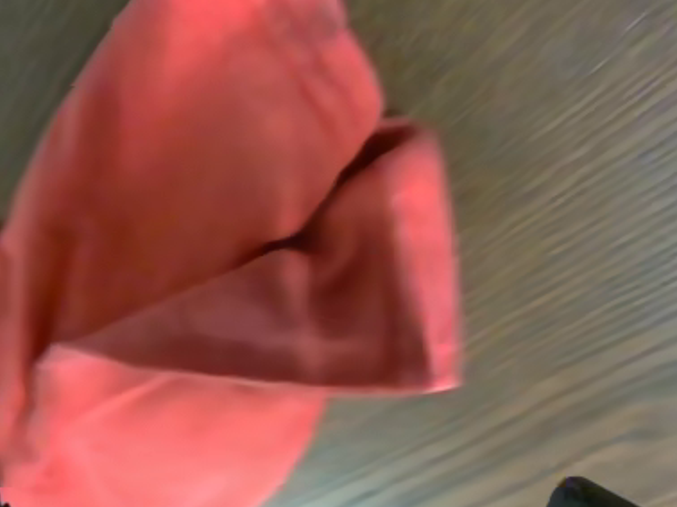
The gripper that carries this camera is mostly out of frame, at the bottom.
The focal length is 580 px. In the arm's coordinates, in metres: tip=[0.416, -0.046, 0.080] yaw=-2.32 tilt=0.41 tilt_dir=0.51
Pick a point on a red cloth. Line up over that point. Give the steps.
Red cloth: at (110, 353)
Spot straight below the gripper: (367, 359)
Error right in the picture ≈ -0.071 m
Error up in the picture ≈ -0.005 m
Picture right, in the arm's axes = (cos(yaw), sin(yaw)) = (cos(-2.32), sin(-2.32)) = (-0.681, -0.732)
Picture up, in the arm's axes = (-sin(yaw), cos(yaw)) = (0.732, -0.681)
Move = error right × picture right + error up × picture up = -0.071 × (-0.681, -0.732) + (-0.005) × (0.732, -0.681) = (0.045, 0.055) m
New position = tip + move = (0.416, -0.046) + (0.045, 0.055) = (0.461, 0.009) m
Distance to move = √(0.045² + 0.055²) = 0.071 m
Lined up before moving (within 0.02 m)? 0.071 ≥ 0.02, so no
